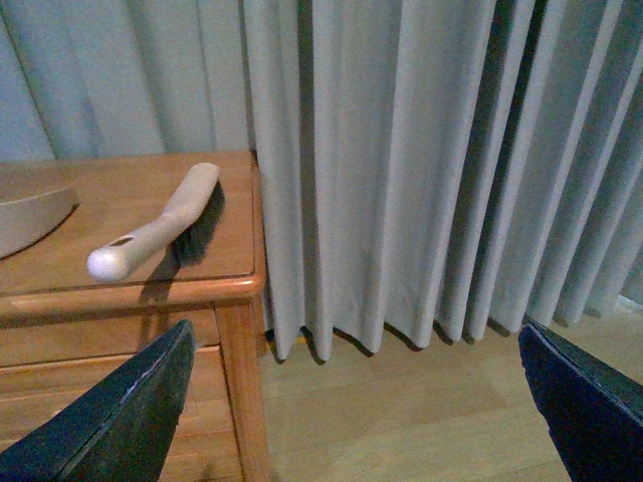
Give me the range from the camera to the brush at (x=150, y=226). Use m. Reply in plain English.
Roughly 0.312 meters from the viewpoint.

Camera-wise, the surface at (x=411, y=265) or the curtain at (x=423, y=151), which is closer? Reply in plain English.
The curtain at (x=423, y=151) is closer.

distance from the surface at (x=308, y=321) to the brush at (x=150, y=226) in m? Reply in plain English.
They're about 0.673 meters apart.

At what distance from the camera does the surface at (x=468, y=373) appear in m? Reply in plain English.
Its depth is about 0.926 meters.

